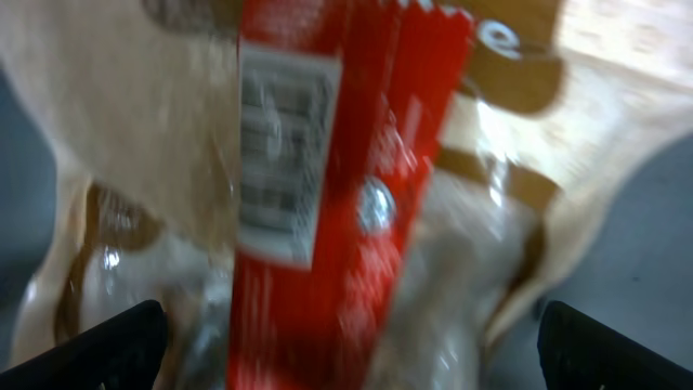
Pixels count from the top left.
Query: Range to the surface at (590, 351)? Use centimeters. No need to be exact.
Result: 7 cm
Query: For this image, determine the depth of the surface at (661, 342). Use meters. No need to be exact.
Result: 0.10 m
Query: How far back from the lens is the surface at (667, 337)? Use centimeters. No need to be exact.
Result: 10 cm
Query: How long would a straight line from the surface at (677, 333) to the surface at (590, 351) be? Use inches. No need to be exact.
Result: 2 in
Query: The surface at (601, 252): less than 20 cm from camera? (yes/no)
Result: yes
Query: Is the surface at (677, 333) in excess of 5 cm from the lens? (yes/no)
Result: yes
